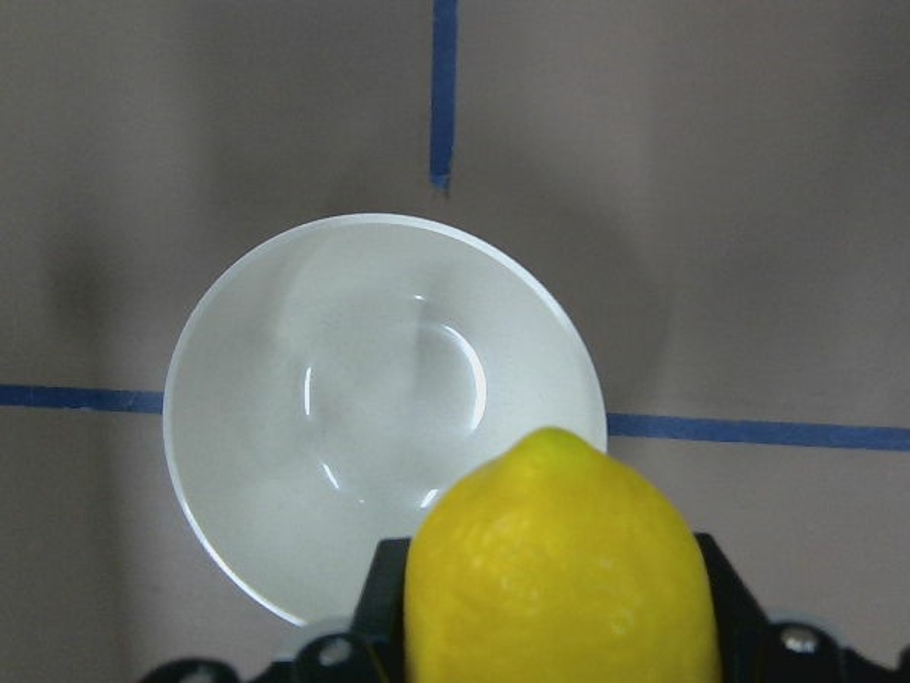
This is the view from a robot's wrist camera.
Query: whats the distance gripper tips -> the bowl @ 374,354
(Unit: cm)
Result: 16.0 centimeters in a straight line.
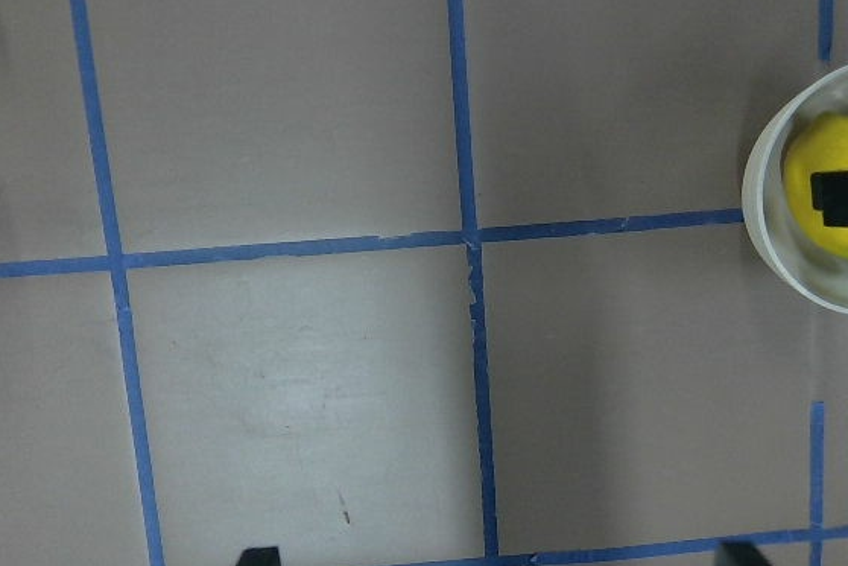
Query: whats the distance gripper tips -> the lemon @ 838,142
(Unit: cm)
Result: 38.8 centimeters in a straight line.
